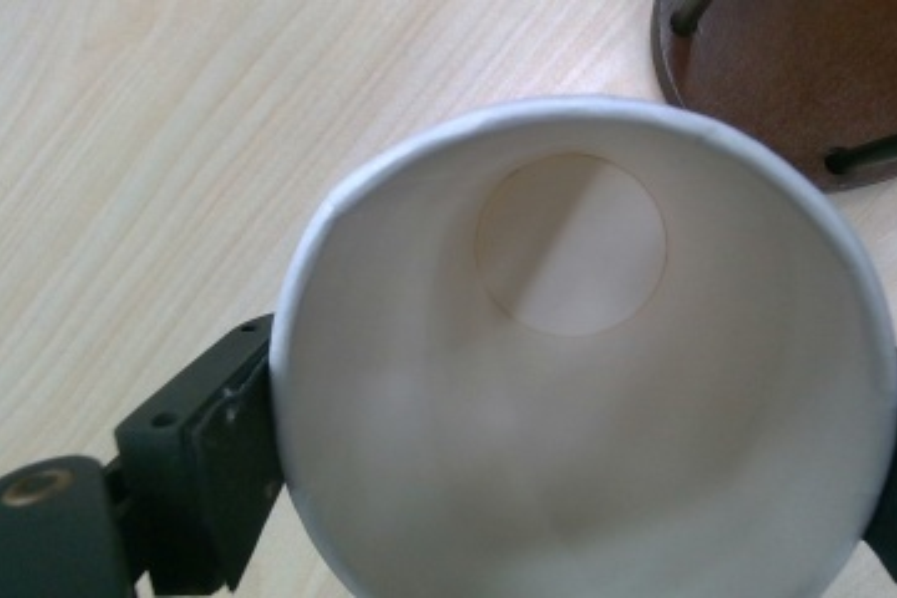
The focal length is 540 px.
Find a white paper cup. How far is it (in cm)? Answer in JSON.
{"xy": [584, 357], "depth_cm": 16.1}
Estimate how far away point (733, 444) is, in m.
0.087
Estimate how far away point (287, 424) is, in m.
0.074
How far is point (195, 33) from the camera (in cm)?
18.9
